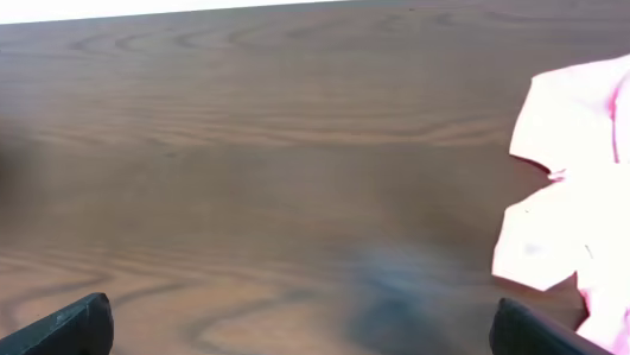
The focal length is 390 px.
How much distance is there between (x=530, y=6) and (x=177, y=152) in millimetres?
548

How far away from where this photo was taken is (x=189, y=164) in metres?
0.450

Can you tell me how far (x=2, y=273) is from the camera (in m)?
0.378

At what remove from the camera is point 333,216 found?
1.254 feet

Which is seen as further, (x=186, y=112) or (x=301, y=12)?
(x=301, y=12)

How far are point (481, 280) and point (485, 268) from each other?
0.013 metres

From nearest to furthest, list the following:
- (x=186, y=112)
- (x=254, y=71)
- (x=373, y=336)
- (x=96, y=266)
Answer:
1. (x=373, y=336)
2. (x=96, y=266)
3. (x=186, y=112)
4. (x=254, y=71)

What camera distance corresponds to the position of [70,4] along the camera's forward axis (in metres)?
0.734

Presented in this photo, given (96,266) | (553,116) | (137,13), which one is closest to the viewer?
(96,266)

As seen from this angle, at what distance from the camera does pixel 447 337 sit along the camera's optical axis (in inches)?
11.81

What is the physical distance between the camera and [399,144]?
0.436 metres

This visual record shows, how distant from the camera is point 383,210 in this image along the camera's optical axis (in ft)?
1.252

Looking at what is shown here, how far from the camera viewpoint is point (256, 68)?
55.9 cm

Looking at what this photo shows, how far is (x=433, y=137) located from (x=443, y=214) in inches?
4.09

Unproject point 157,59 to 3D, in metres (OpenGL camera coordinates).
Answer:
(-0.251, 0.186, -0.604)

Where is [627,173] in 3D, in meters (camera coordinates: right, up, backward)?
(0.285, 0.003, -0.359)

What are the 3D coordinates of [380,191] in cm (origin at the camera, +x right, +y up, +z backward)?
(6.6, -1.5, -39.6)

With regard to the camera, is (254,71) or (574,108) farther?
(254,71)

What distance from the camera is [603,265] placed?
31.0cm

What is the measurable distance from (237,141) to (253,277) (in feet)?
0.595

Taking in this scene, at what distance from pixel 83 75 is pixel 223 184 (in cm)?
36.4

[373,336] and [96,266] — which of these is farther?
[96,266]

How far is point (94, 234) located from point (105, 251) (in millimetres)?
29
